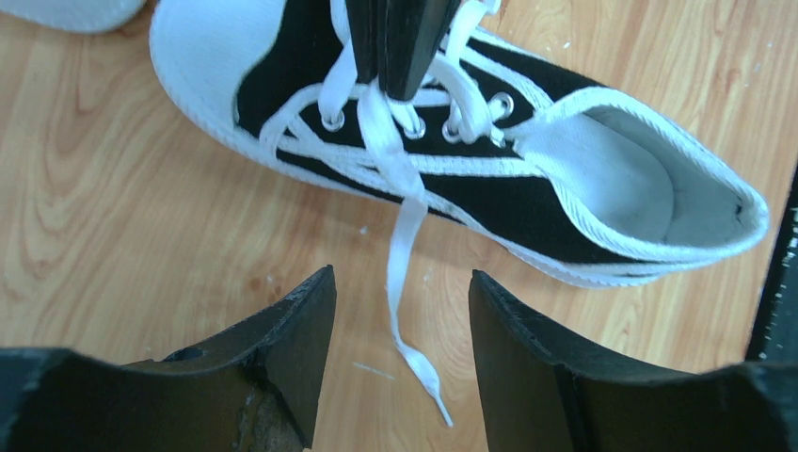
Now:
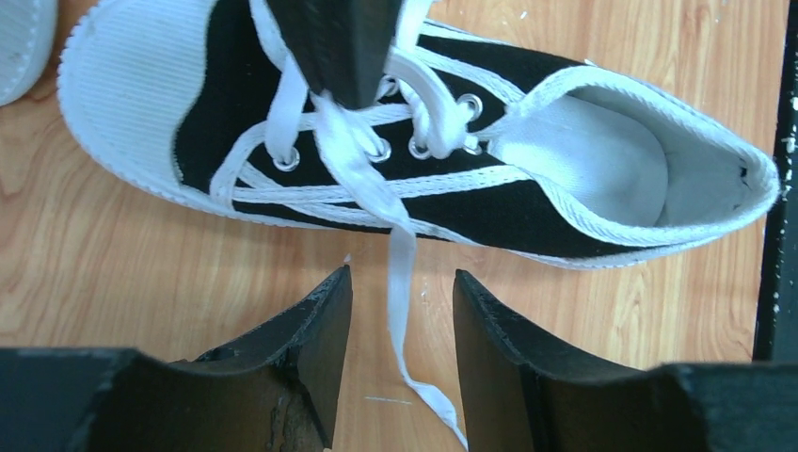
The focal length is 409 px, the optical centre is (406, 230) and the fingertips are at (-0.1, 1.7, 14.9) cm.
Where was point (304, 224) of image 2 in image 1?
[334, 183]
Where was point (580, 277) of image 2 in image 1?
[575, 294]
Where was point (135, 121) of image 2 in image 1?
[211, 62]
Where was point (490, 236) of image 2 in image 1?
[499, 223]
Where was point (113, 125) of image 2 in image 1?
[191, 62]
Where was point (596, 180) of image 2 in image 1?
[605, 202]
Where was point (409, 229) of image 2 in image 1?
[425, 202]
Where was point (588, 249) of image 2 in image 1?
[585, 252]
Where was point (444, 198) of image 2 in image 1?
[464, 180]
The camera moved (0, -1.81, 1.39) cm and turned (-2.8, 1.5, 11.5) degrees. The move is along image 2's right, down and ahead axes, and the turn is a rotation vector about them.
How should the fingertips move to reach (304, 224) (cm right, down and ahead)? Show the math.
Match in image 1: (334, 183)
Lens distortion: small
With the camera's turn undone = (334, 183) rotated by (2.8, -1.5, -11.5) degrees = (312, 179)
Shift in y = 179 - 224 = -45 px
Pixels from centre = 179 - 230 = -51 px
Depth = (focal length * move down - pixels from centre * move ahead) / shift = (409 * (-1.81) - (-51) * 1.39) / (-45) = (-740.29 - (-70.89)) / (-45) = -669.4 / (-45) = 14.9 cm
Right of the camera = (x - centre x) * depth / focal length = (304 - 406) * 14.9 / 409 = -3.7 cm
Down from the camera = (y - centre y) * depth / focal length = (224 - 230) * 14.9 / 409 = -0.2 cm
Offset = (right, down, depth) - fingertips = (-3.7, -0.2, 14.9) - (-0.1, 1.7, 14.9) = (-3.6, -1.9, 0.0) cm
Between the fingers? maybe
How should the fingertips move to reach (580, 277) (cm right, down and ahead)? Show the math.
Match in image 1: (575, 294)
Lens distortion: small
With the camera's turn undone = (575, 294) rotated by (2.8, -1.5, -11.5) degrees = (569, 240)
Shift in y = 240 - 277 = -37 px
Pixels from centre = 240 - 230 = 10 px
Depth = (focal length * move down - pixels from centre * move ahead) / shift = (409 * (-1.81) - 10 * 1.39) / (-37) = (-740.29 - 13.9) / (-37) = -754.19 / (-37) = 20.4 cm
Right of the camera = (x - centre x) * depth / focal length = (580 - 406) * 20.4 / 409 = 8.7 cm
Down from the camera = (y - centre y) * depth / focal length = (277 - 230) * 20.4 / 409 = 2.3 cm
Offset = (right, down, depth) - fingertips = (8.7, 2.3, 20.4) - (-0.1, 1.7, 14.9) = (8.8, 0.6, 5.5) cm
Between the fingers? no
